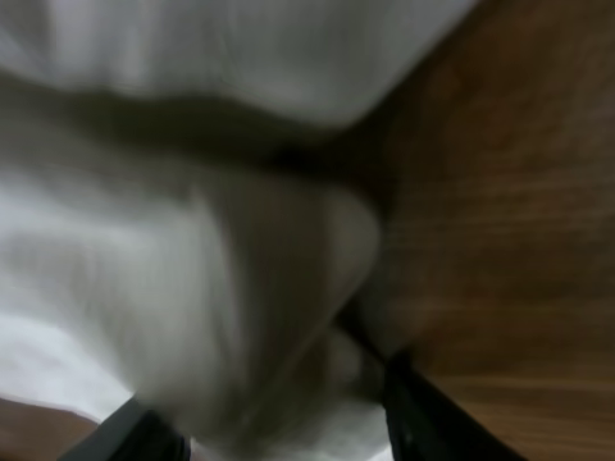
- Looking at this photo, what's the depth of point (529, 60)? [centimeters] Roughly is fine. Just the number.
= 5
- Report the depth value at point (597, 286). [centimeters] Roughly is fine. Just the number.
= 6
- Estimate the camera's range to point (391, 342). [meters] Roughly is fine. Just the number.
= 0.09
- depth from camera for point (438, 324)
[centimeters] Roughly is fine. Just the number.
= 8
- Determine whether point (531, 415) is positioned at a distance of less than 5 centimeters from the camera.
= No
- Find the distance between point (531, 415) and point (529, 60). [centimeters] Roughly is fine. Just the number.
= 8
